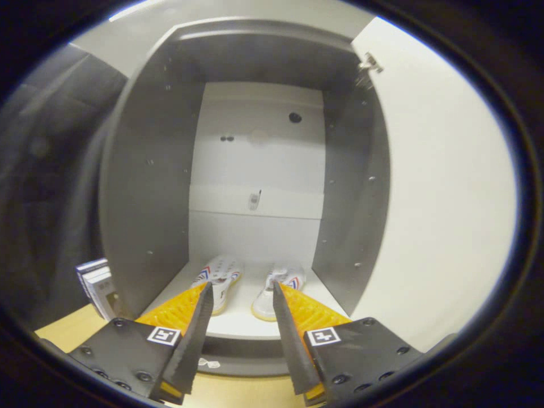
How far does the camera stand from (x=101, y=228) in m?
0.144

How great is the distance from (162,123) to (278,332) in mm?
434

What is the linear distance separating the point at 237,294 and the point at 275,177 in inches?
12.82

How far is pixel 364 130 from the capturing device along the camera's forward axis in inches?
10.84

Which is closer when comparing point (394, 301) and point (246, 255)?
point (394, 301)

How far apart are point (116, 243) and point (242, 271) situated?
11.19 inches

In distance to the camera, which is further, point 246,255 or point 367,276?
point 246,255

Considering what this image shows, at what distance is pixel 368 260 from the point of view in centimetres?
24.2

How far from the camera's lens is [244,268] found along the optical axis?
45.3 cm

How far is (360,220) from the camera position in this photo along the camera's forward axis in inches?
11.37

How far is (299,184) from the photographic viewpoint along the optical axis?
0.474 metres

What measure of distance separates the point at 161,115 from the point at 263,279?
17.42 inches

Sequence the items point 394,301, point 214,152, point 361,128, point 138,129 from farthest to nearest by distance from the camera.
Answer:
point 214,152 → point 361,128 → point 138,129 → point 394,301

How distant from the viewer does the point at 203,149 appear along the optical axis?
1.456 feet

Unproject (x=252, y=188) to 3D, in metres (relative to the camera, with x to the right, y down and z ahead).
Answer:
(-0.048, -0.043, 0.462)

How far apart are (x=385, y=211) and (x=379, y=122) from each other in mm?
152

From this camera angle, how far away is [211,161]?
44.8cm

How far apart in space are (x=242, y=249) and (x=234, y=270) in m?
0.118

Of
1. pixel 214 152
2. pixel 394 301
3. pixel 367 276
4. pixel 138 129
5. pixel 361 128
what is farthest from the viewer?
pixel 214 152

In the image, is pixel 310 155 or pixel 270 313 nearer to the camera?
pixel 270 313

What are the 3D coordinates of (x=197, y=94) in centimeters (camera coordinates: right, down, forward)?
(-18.8, -34.3, 38.9)

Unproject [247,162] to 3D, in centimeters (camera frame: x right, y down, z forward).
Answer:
(-6.1, -12.0, 46.0)

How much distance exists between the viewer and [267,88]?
18.27 inches
